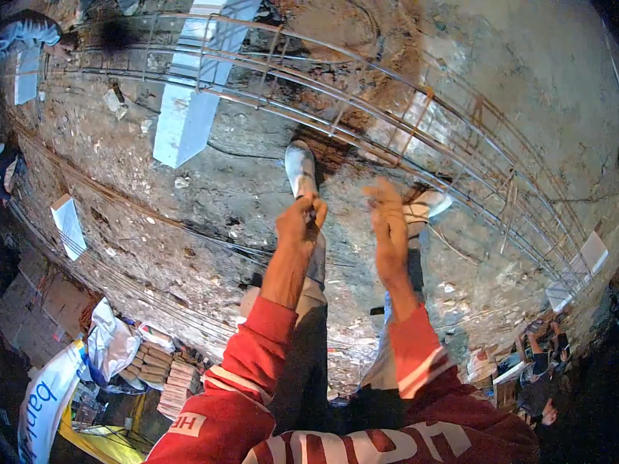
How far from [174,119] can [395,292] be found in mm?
692

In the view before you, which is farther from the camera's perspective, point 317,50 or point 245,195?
point 245,195

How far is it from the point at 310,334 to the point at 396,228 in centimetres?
31.9

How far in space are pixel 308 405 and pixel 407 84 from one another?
95.1cm

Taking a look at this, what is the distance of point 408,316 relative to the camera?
0.347 m

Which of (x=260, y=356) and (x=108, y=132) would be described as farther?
(x=108, y=132)

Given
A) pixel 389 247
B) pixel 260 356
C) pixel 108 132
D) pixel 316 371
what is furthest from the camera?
pixel 108 132

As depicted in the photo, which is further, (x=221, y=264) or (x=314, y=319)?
(x=221, y=264)

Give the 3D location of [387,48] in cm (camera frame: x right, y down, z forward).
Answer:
(24.9, -56.0, 53.8)

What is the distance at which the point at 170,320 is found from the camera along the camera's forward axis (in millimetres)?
2077

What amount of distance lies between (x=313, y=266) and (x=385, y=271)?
0.358m

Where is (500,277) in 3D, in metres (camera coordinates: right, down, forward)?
(1.109, 0.276, 1.026)

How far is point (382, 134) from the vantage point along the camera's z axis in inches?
28.65

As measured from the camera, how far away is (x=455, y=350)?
151.4cm

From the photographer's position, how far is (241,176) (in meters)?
0.880

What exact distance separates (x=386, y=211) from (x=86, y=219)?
2.126 metres

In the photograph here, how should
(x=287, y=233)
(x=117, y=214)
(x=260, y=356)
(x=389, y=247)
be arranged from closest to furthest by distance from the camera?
(x=260, y=356) < (x=389, y=247) < (x=287, y=233) < (x=117, y=214)

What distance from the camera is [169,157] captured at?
2.073ft

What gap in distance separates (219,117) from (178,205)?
1.757 feet

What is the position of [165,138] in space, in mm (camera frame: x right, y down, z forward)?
(-436, -281, 586)

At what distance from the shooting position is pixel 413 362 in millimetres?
338

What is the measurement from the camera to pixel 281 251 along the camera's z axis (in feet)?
1.225

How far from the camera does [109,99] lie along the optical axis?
668 mm
